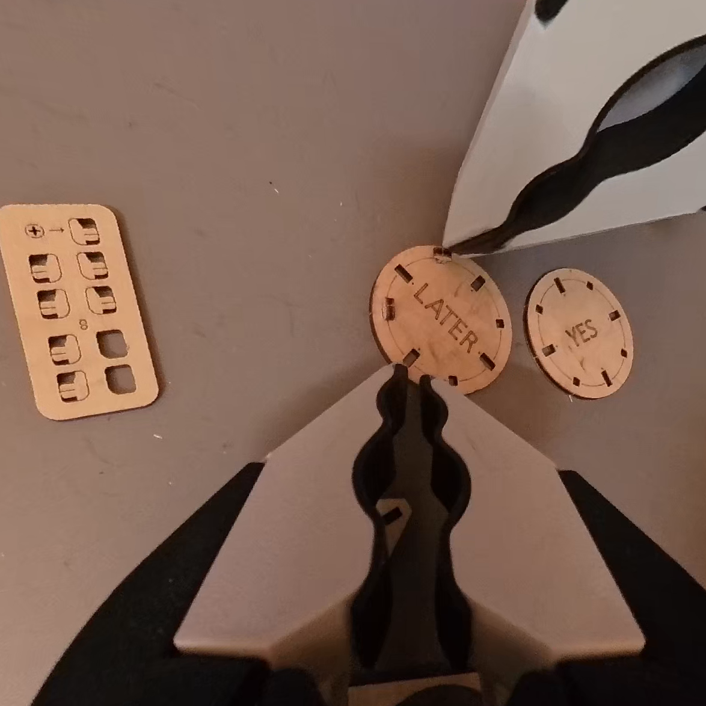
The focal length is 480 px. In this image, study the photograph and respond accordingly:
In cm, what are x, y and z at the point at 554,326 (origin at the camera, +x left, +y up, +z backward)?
(-7.7, 0.9, -17.8)

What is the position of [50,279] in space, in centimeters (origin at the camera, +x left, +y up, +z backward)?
(7.1, 1.6, -13.3)

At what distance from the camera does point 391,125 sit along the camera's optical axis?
0.609 ft

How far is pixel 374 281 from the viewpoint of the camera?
0.163m

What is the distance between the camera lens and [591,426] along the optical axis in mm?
171

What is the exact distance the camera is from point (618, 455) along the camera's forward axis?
0.561ft

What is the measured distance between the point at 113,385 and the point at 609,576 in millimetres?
120

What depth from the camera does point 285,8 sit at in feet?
0.609

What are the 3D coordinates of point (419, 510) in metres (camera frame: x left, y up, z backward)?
(-0.021, -0.049, -0.142)

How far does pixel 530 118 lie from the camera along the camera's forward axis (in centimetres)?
10.4

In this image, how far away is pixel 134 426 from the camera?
12.9cm

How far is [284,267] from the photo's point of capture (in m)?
0.155

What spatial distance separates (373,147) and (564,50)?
9.3cm

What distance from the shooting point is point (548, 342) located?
0.572 ft
